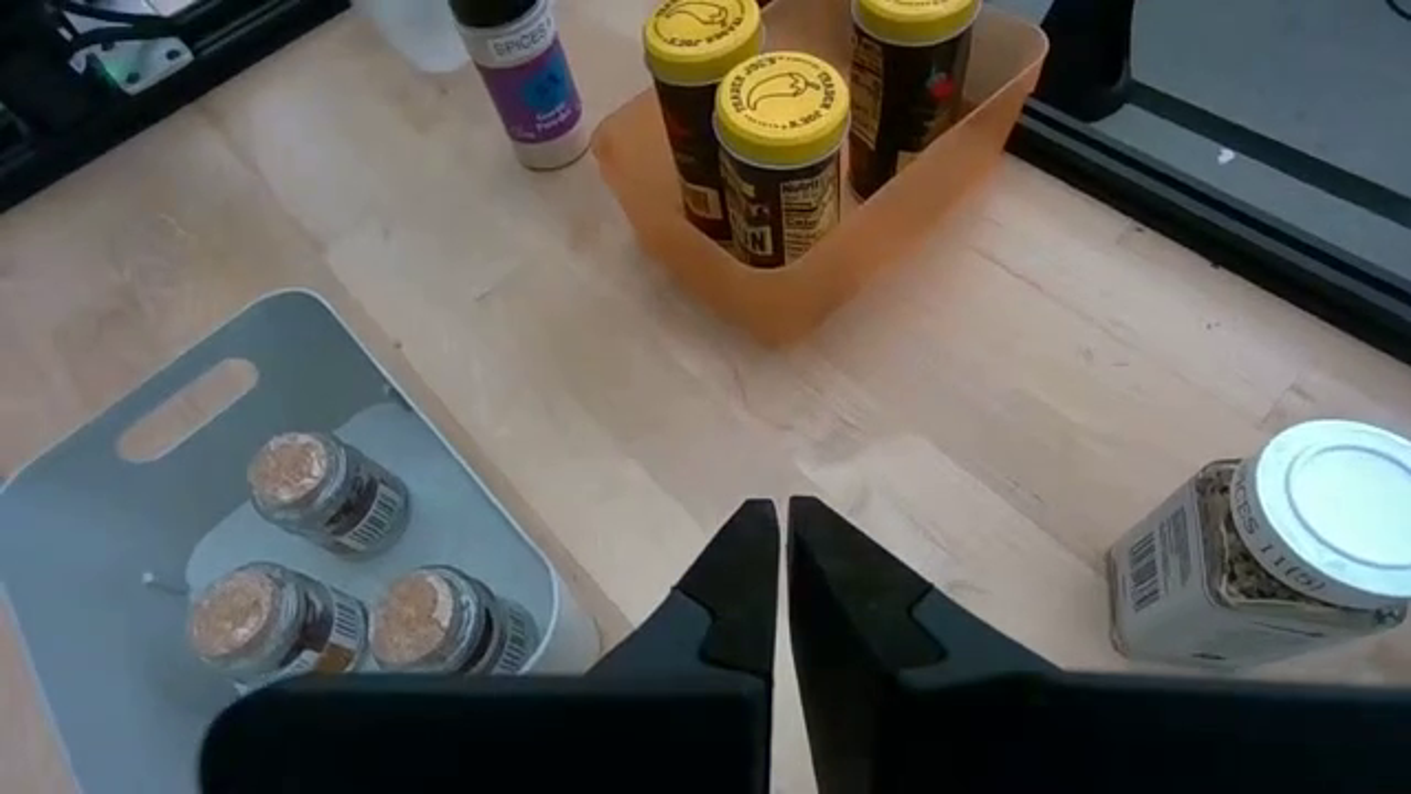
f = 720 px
Could you tell me whether the spice jar seen at column 325, row 495 would fit into a gap 0.02 m wide? (Y/N)

N

wondering how long the spice jar seen at column 325, row 495 is
[metres] Number only.

0.065

What's the camera depth reading for the spice jar seen at column 325, row 495? [metres] Number only.

0.267

